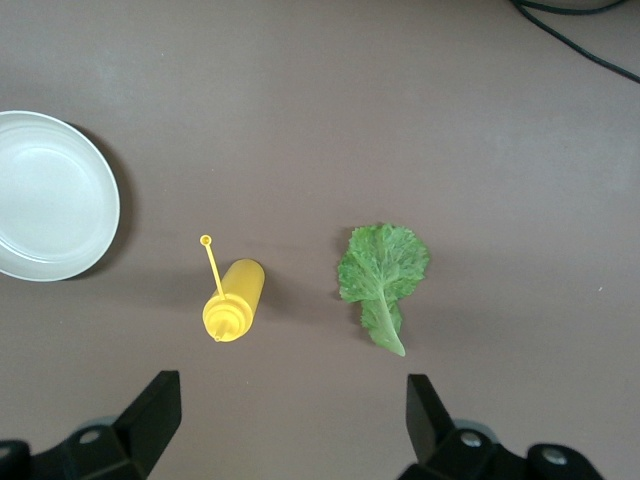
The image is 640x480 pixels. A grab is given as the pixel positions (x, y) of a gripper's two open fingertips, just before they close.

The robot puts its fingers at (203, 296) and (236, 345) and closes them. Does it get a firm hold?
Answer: Yes

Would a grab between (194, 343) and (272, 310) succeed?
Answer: Yes

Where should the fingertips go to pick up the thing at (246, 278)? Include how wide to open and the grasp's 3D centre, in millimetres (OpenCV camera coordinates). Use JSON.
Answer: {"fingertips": [[188, 330], [260, 291]], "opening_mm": 80, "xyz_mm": [-94, 67, 369]}

